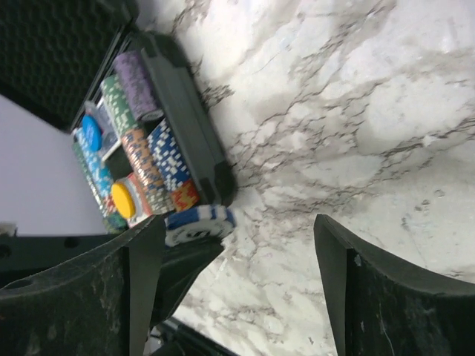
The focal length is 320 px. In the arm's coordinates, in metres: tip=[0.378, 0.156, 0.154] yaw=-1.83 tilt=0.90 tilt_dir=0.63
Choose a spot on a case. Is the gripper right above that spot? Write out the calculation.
Case: pixel (37, 47)
Spot straight below the gripper: (377, 157)
Gap right in the picture ≈ -0.436 m
Gap up in the picture ≈ 0.089 m
Picture right, in the arm's axes = (cos(yaw), sin(yaw)) = (cos(-1.83), sin(-1.83)) = (-0.256, -0.967)
Picture up, in the arm's axes = (-sin(yaw), cos(yaw)) = (0.967, -0.256)
Move = gap right × picture right + gap up × picture up = -0.436 × (-0.256, -0.967) + 0.089 × (0.967, -0.256) = (0.198, 0.399) m
New position = tip + move = (0.378, 0.156) + (0.198, 0.399) = (0.576, 0.555) m
Distance to move = √(0.198² + 0.399²) = 0.445 m
Lined up (within 0.02 m)? 0.445 ≥ 0.02, so no
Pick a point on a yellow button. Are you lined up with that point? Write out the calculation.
Yellow button: pixel (120, 194)
Spot straight below the gripper: (377, 157)
Gap right in the picture ≈ -0.300 m
Gap up in the picture ≈ -0.095 m
Picture right, in the arm's axes = (cos(yaw), sin(yaw)) = (cos(-1.83), sin(-1.83)) = (-0.256, -0.967)
Picture up, in the arm's axes = (-sin(yaw), cos(yaw)) = (0.967, -0.256)
Move = gap right × picture right + gap up × picture up = -0.300 × (-0.256, -0.967) + (-0.095) × (0.967, -0.256) = (-0.015, 0.314) m
New position = tip + move = (0.378, 0.156) + (-0.015, 0.314) = (0.363, 0.470) m
Distance to move = √((-0.015)² + 0.314²) = 0.314 m
Lined up (within 0.02 m)? 0.314 ≥ 0.02, so no
